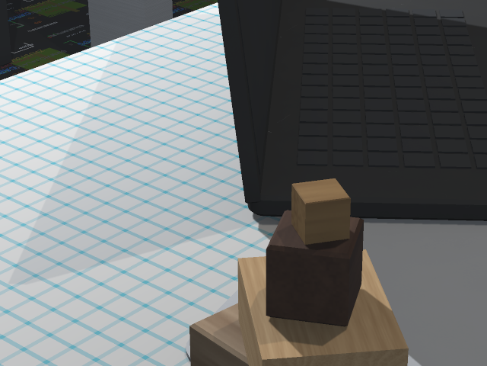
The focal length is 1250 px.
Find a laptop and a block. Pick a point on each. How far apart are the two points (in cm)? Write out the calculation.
Laptop: pixel (361, 103), depth: about 74.6 cm
Block: pixel (320, 211), depth: about 44.3 cm
Difference in the image plane: about 7.2 cm
Depth difference = 74.6 - 44.3 = 30.3 cm
Straight-line distance = sqrt(difference in the image plane^2 + depth difference^2) = sqrt(7.2^2 + 30.3^2) = 31.1 cm
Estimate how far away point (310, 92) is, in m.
0.759
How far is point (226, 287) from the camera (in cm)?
58.5
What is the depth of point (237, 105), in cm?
61.5
